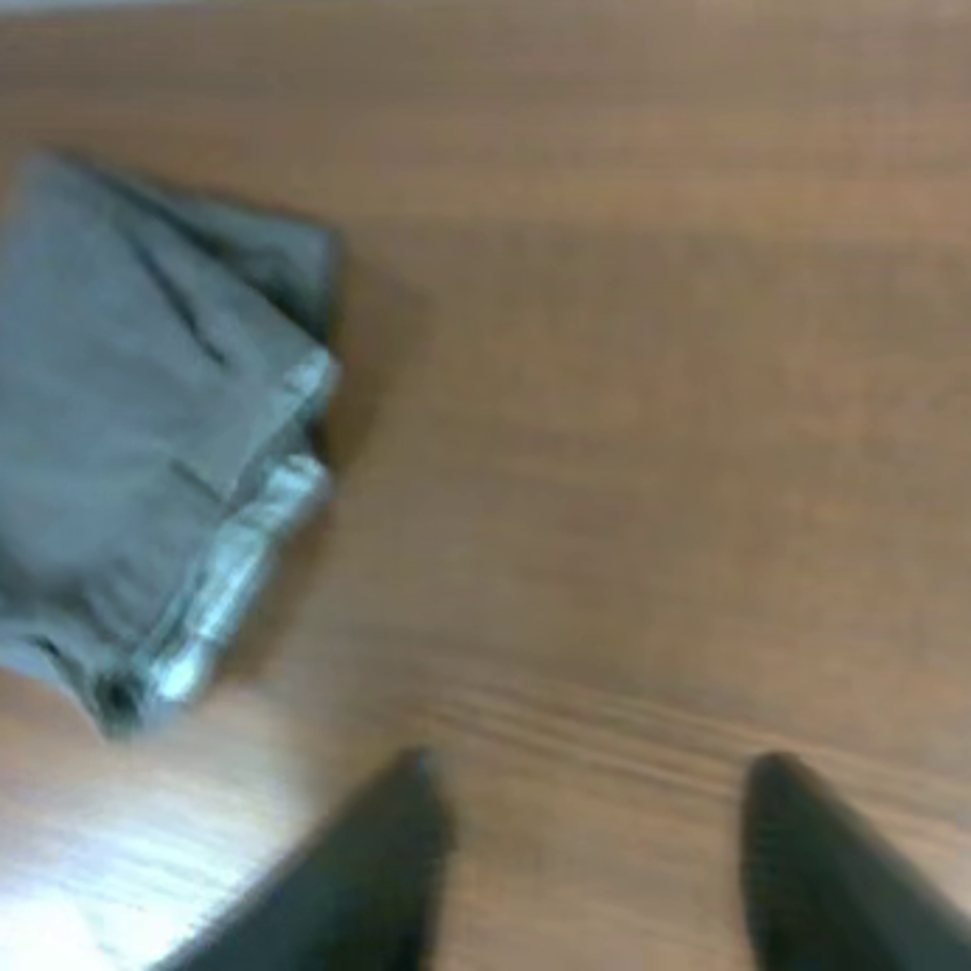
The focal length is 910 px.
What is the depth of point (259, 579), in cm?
51.2
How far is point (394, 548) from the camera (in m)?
0.490
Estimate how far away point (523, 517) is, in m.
0.470
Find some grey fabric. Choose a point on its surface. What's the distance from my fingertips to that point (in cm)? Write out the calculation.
Where the fingertips would meet: at (587, 798), depth ~ 9.5 cm
Grey fabric: at (96, 478), depth ~ 50.2 cm
Ahead = object depth - fingertip depth = 50.2 - 9.5 = 40.7 cm
Right of the fingertips ~ -27.3 cm
Down from the fingertips ~ -2.7 cm
Straight-line distance = sqrt(ahead**2 + right**2 + down**2) = sqrt(40.7**2 + (-27.3)**2 + (-2.7)**2) = 49.1 cm
